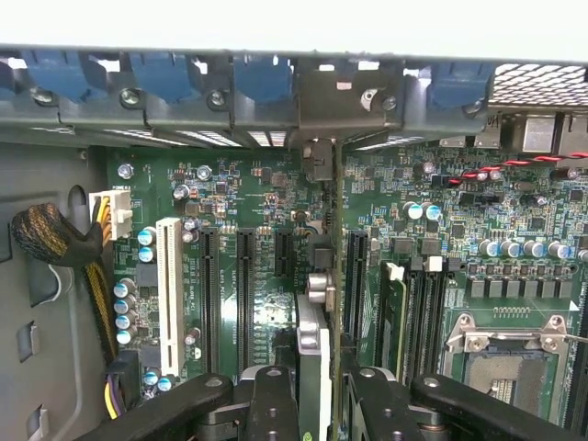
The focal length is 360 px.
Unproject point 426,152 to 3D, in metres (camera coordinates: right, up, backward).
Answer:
(0.073, 0.040, -0.197)

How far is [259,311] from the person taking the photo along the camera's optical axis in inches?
8.16

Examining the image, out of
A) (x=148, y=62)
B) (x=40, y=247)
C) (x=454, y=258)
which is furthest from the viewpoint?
(x=454, y=258)

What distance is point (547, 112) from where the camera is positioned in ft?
0.539

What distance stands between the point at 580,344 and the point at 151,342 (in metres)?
0.257

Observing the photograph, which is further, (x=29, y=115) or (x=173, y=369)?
(x=173, y=369)

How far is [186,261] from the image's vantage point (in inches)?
7.93

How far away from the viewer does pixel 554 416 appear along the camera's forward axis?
225mm

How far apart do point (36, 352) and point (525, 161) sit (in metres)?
0.225

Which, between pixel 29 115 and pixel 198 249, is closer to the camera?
pixel 29 115

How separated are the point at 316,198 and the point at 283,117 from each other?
4.49 inches

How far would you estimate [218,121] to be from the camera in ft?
0.286

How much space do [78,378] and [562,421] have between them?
287 mm

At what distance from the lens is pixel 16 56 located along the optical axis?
0.077m

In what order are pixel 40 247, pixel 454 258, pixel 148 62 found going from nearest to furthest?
1. pixel 148 62
2. pixel 40 247
3. pixel 454 258

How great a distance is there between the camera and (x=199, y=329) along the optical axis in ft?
0.682

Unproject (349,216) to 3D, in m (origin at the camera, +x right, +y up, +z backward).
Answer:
(0.031, 0.005, -0.201)

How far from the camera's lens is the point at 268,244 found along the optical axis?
0.202m

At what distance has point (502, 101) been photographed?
0.506ft

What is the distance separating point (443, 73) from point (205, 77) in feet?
0.170

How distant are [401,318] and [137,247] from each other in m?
0.145

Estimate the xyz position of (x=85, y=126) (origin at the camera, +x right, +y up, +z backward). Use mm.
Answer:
(-51, 24, -89)
